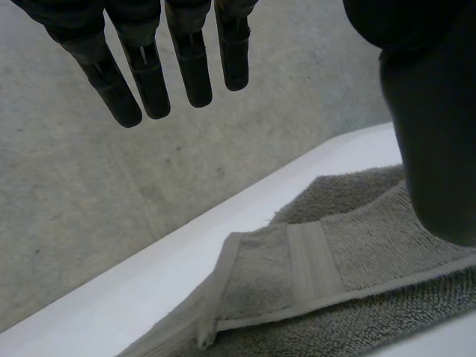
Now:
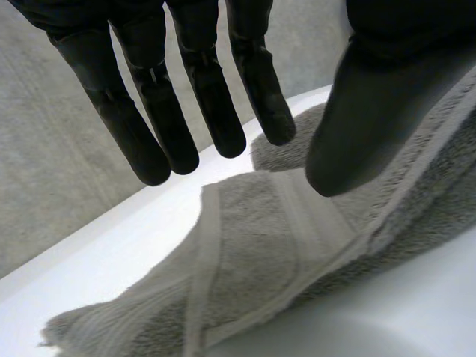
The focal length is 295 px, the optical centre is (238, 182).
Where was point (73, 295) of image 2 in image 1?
[119, 329]
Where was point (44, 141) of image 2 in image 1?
[105, 173]
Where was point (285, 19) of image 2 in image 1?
[337, 59]
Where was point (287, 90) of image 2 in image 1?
[336, 128]
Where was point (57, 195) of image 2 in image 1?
[111, 224]
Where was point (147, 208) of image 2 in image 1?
[193, 243]
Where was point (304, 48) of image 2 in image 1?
[356, 86]
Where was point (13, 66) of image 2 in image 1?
[87, 106]
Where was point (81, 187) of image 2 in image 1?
[133, 217]
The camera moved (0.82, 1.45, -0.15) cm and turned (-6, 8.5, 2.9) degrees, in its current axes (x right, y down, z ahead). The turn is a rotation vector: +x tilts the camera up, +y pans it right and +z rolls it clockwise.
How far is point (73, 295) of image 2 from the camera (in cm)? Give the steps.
Same point in image 1: (119, 329)
Lens distortion: small
Corrected for the turn = (119, 329) rotated by (6, -8.5, -2.9) degrees = (79, 308)
Shift in y = 308 - 295 = 13 px
Pixels from centre = 308 - 182 = 126 px
Depth = (focal length * move down - pixels from centre * move ahead) / shift = (295 * 1.45 - 126 * (-0.15)) / 13 = (427.75 - (-18.9)) / 13 = 446.65 / 13 = 34.4 cm
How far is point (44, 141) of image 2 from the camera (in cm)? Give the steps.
Same point in image 1: (105, 173)
Lens distortion: small
Corrected for the turn = (105, 173) rotated by (6, -8.5, -2.9) degrees = (46, 148)
Shift in y = 148 - 141 = 7 px, too small to triangulate
Depth by eye ~ 57.0 cm
